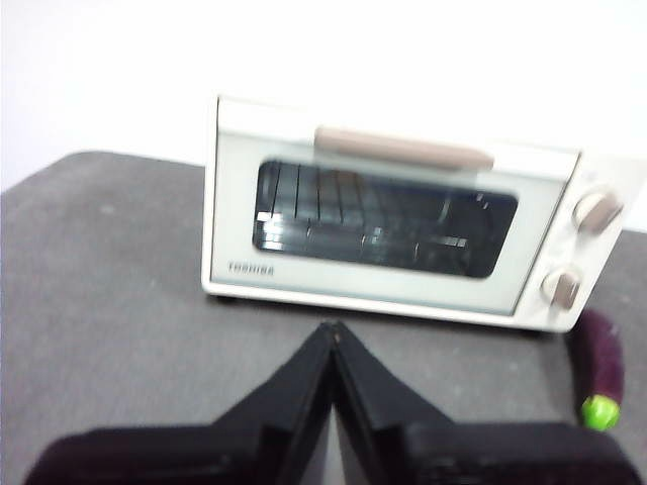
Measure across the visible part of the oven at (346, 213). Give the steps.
Real size ≈ 35.2 cm
Opposite edges: (205, 194), (610, 249)
Apparent size = √((610 − 205)² + (249 − 194)²) = 409 px
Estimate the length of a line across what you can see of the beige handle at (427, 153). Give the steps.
Real size ≈ 13.7 cm
Opposite edges: (314, 137), (492, 163)
Apparent size = √((492 − 314)² + (163 − 137)²) = 180 px
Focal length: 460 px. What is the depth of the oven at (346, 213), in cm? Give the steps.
Depth = focal length × real size / apparent size = 460 × 35.2 / 409 = 39.6 cm
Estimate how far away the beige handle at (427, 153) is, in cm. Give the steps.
Depth = focal length × real size / apparent size = 460 × 13.7 / 180 = 35.0 cm
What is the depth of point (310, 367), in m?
0.10
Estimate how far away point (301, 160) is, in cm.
36.3
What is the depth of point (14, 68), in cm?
70.7
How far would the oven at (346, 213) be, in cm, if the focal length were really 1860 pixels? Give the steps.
Depth = focal length × real size / apparent size = 1860 × 35.2 / 409 = 160.1 cm
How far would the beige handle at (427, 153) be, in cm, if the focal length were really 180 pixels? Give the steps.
Depth = focal length × real size / apparent size = 180 × 13.7 / 180 = 13.7 cm
